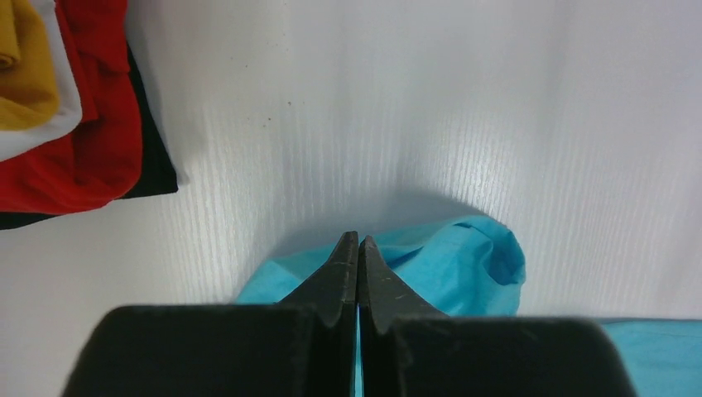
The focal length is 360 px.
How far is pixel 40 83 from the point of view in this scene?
0.110 m

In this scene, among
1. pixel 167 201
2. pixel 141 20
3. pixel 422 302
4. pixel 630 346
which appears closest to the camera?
pixel 422 302

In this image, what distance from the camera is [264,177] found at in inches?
7.93

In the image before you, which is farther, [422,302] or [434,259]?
[434,259]

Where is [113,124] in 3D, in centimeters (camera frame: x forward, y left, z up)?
(15.9, 10.9, 3.3)

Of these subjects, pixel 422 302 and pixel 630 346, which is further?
pixel 630 346

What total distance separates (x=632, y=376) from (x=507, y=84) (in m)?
0.231

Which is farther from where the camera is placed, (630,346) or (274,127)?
(630,346)

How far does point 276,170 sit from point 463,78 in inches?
4.46

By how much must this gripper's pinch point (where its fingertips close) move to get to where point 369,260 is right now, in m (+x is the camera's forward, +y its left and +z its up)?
(-0.037, -0.004, 0.000)

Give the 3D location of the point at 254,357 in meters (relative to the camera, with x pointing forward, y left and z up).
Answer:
(0.031, 0.009, -0.014)

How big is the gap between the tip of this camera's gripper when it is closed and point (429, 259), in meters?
0.070

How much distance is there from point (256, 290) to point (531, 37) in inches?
8.24

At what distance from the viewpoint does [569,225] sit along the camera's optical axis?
0.714ft

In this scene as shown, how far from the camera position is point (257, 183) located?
0.664 feet

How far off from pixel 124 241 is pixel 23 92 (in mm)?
124

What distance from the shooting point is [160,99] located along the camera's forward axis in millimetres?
187

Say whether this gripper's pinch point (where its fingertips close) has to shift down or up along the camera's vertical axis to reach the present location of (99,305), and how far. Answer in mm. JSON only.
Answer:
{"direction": "down", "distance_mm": 48}

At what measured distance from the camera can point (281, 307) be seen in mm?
34

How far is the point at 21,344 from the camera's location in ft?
0.742

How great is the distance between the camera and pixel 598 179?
0.210 meters

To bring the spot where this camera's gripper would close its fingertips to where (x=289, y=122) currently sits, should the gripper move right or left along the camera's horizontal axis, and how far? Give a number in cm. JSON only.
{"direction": "left", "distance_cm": 3.7}

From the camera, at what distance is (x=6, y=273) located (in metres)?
0.211

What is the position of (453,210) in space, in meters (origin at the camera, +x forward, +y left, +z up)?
(0.212, -0.057, -0.007)

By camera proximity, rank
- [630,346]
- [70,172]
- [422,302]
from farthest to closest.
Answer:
[630,346], [70,172], [422,302]

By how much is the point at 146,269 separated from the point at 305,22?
0.557 ft

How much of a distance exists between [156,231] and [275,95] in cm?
10.6
